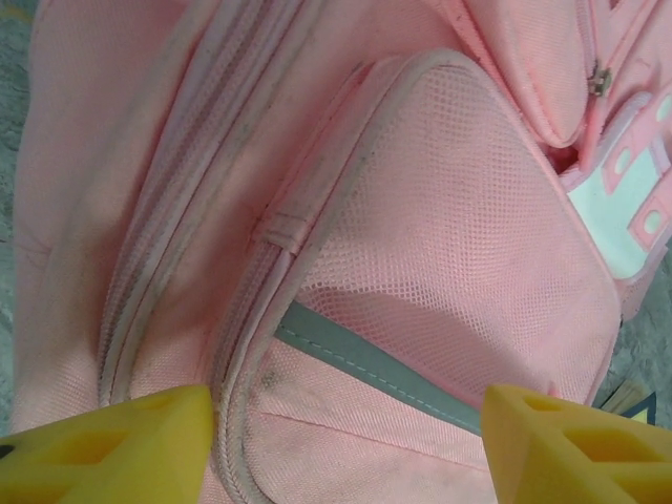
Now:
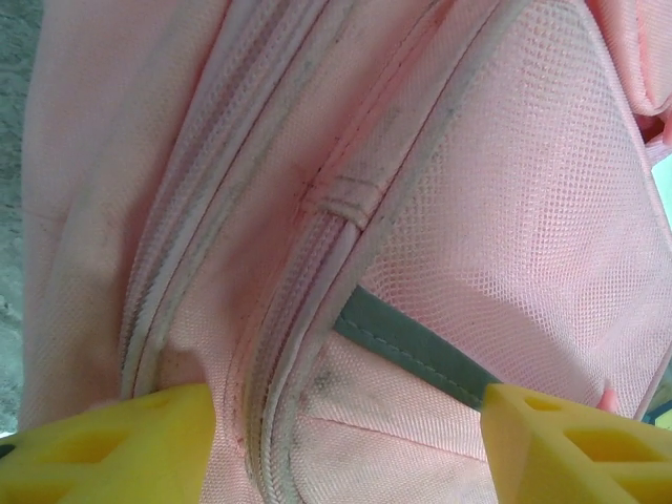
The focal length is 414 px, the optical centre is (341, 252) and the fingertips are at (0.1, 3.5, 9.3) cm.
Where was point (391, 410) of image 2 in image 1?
[331, 405]
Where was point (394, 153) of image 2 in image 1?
[318, 193]
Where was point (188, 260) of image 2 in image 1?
[154, 285]
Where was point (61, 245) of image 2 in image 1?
[46, 273]
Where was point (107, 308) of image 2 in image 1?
[86, 326]
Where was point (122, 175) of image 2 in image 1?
[95, 216]
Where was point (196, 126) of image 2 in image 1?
[157, 177]
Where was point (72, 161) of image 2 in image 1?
[55, 206]
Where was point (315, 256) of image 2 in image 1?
[257, 278]
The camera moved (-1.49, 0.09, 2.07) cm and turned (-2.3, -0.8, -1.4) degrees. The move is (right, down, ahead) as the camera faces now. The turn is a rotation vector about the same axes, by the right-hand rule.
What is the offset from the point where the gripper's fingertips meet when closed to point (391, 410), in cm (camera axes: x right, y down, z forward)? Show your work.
In image 1: (331, 405)
Lens distortion: small
With the camera's turn undone = (331, 405) rotated by (2.3, 0.8, 1.4) degrees = (333, 386)
Shift in x = 333 - 391 = -58 px
Pixels from centre = 333 - 341 = -8 px
Depth = (focal length * move right - pixels from centre * move ahead) / shift = (414 * (-1.49) - (-8) * 2.07) / (-58) = (-616.86 - (-16.56)) / (-58) = -600.3 / (-58) = 10.3 cm
Right of the camera = (x - centre x) * depth / focal length = (391 - 341) * 10.3 / 414 = 1.2 cm
Down from the camera = (y - centre y) * depth / focal length = (410 - 252) * 10.3 / 414 = 3.9 cm
From the fingertips = (right, down, depth) - fingertips = (1.2, 3.9, 10.3) - (0.1, 3.5, 9.3) = (1.1, 0.4, 1.0) cm
Is that point where the fingertips would close? maybe
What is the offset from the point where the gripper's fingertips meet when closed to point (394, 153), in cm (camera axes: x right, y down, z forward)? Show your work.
In image 1: (318, 193)
Lens distortion: small
With the camera's turn undone = (318, 193) rotated by (2.3, 0.8, 1.4) degrees = (325, 176)
Shift in x = 325 - 394 = -69 px
Pixels from centre = 325 - 341 = -16 px
Depth = (focal length * move right - pixels from centre * move ahead) / shift = (414 * (-1.49) - (-16) * 2.07) / (-69) = (-616.86 - (-33.12)) / (-69) = -583.74 / (-69) = 8.5 cm
Right of the camera = (x - centre x) * depth / focal length = (394 - 341) * 8.5 / 414 = 1.1 cm
Down from the camera = (y - centre y) * depth / focal length = (153 - 252) * 8.5 / 414 = -2.0 cm
From the fingertips = (right, down, depth) - fingertips = (1.1, -2.0, 8.5) - (0.1, 3.5, 9.3) = (1.0, -5.5, -0.8) cm
Is that point where the fingertips would close? no
